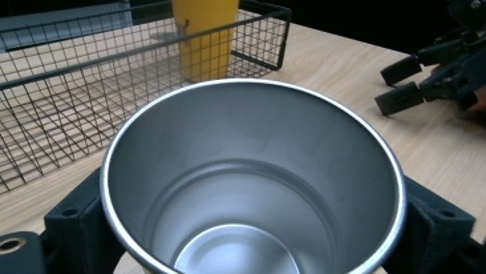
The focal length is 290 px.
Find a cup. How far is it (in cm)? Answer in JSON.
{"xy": [251, 200], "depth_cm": 12.0}
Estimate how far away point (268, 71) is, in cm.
39.9
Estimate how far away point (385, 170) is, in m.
0.071
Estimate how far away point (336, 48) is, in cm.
47.8
